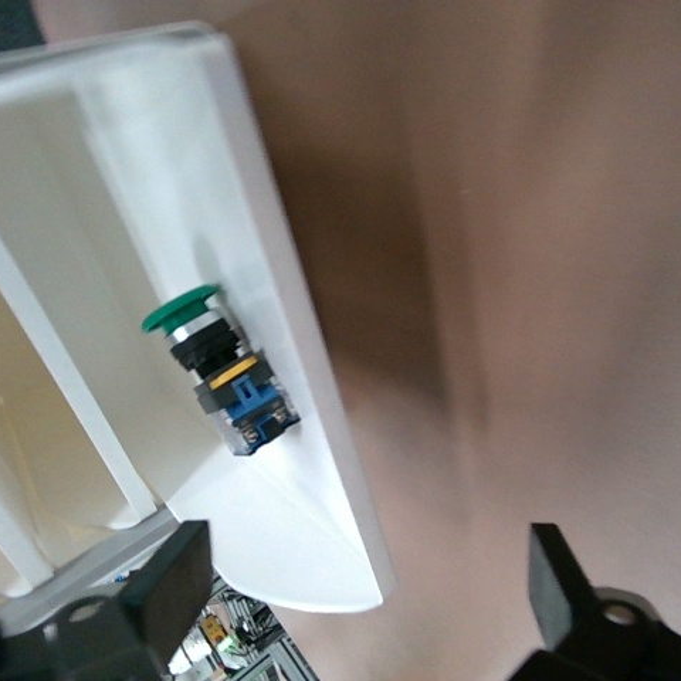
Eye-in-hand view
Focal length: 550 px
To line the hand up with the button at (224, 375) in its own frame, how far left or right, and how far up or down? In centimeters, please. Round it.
It's 7cm to the left and 4cm up.

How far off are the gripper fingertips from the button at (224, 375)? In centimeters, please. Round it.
It's 13cm.

